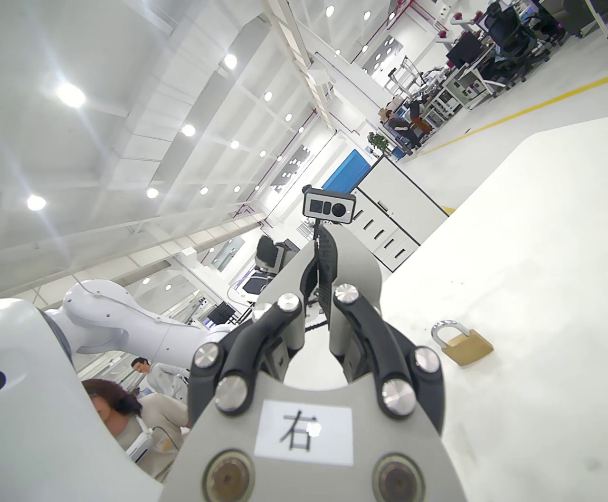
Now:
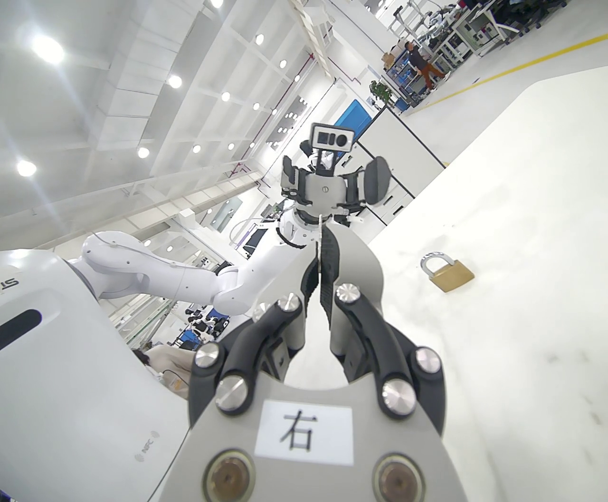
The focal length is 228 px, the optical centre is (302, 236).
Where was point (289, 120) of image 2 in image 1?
[292, 165]
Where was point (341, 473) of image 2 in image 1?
on the gripper
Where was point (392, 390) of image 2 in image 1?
on the gripper
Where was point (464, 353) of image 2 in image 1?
[488, 447]
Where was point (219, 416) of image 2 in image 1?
on the gripper
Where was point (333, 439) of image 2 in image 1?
on the gripper
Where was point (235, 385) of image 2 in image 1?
on the gripper
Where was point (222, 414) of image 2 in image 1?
on the gripper
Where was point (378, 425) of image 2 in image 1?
on the gripper
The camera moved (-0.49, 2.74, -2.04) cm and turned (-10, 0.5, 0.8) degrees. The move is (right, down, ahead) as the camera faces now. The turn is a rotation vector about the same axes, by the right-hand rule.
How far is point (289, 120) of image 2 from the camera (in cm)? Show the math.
Same point in image 1: (292, 165)
Lens distortion: small
Corrected for the turn = (292, 165) rotated by (10, -0.5, -0.8) degrees = (288, 118)
Parallax in y = 118 - 120 = -2 px, too small to triangulate
Depth by eye ~ 650.7 cm
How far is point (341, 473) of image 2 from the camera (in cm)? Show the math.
Same point in image 1: it moves with the camera, so can't triangulate
Depth by eye ~ 5.0 cm
